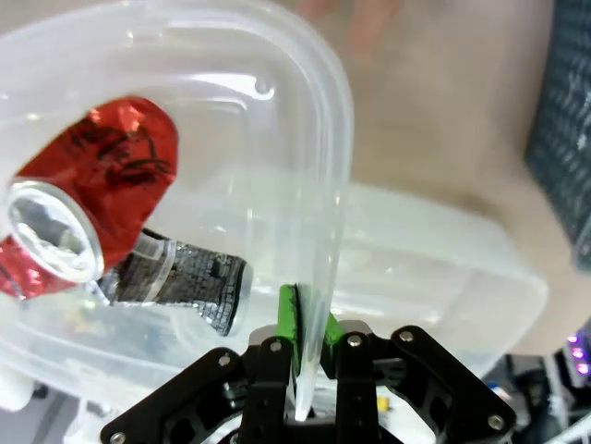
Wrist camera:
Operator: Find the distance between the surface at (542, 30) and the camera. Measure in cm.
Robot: 18.3 centimeters
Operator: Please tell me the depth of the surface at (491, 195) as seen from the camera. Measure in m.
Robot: 0.282 meters
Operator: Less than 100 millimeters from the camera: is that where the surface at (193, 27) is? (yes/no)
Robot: no
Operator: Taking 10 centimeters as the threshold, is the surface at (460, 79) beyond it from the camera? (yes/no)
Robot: yes
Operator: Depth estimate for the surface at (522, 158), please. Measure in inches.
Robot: 10.0 inches
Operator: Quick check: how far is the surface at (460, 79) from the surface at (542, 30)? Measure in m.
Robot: 0.092 meters
